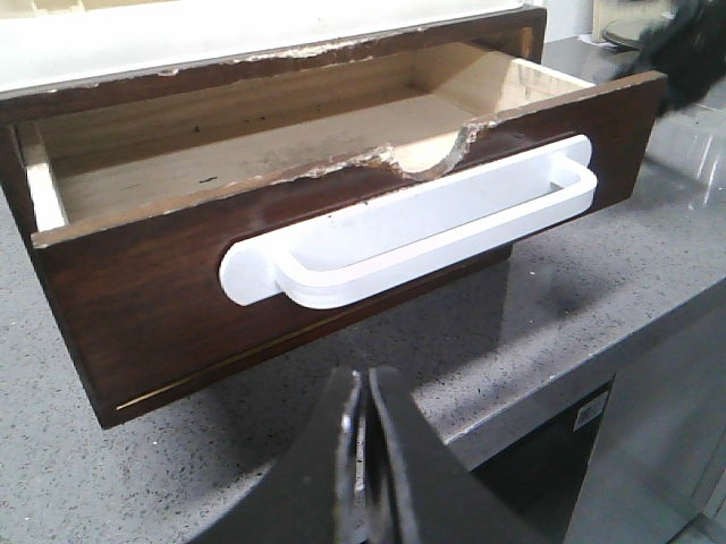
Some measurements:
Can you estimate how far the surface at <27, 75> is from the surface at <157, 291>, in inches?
Roughly 5.1 in

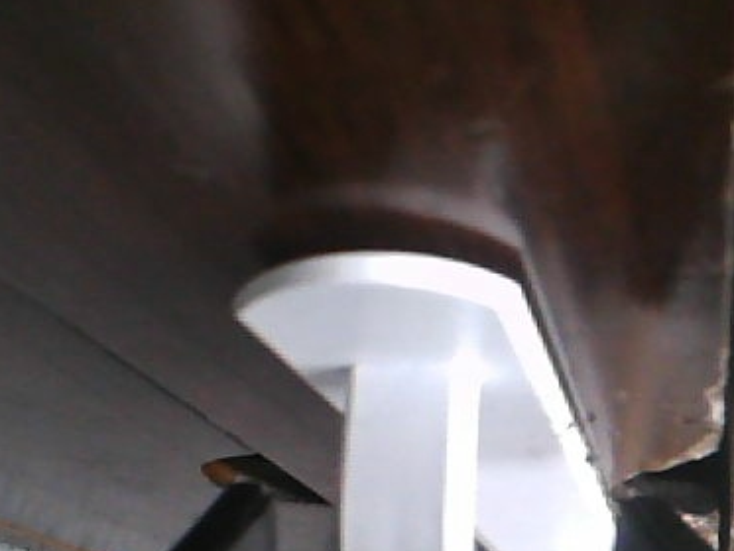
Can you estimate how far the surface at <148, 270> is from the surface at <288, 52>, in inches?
Roughly 1.7 in

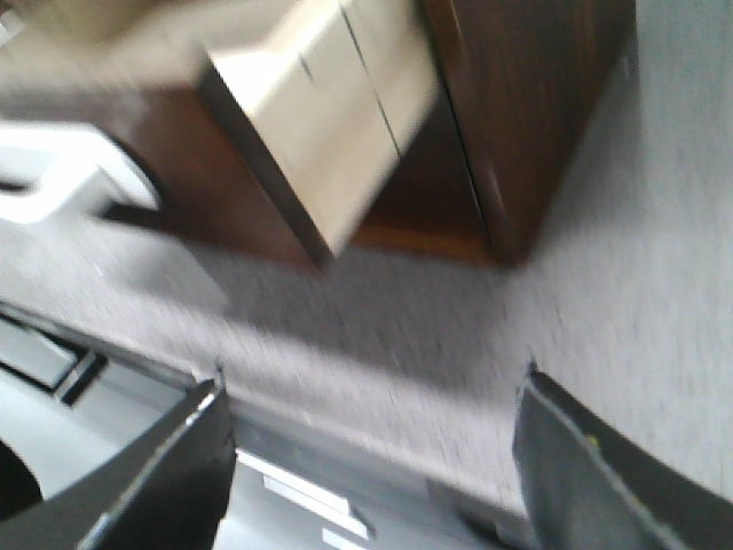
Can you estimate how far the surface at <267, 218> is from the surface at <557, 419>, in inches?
Roughly 5.1 in

